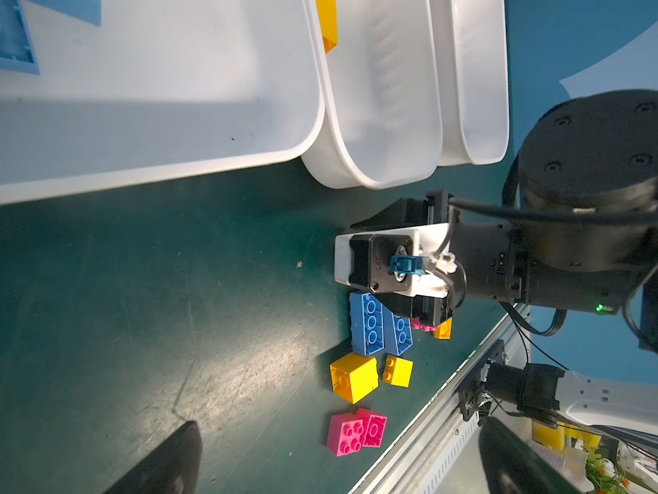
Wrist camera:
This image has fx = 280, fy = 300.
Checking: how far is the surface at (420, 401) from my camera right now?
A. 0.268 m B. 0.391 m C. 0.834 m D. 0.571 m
B. 0.391 m
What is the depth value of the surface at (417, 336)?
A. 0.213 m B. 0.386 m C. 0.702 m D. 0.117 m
B. 0.386 m
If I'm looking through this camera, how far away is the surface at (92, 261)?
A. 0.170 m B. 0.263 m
A. 0.170 m
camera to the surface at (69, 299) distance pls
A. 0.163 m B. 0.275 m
A. 0.163 m
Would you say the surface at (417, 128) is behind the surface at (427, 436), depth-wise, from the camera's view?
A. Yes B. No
B. No
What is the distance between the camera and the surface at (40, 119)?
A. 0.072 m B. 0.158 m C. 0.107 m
B. 0.158 m
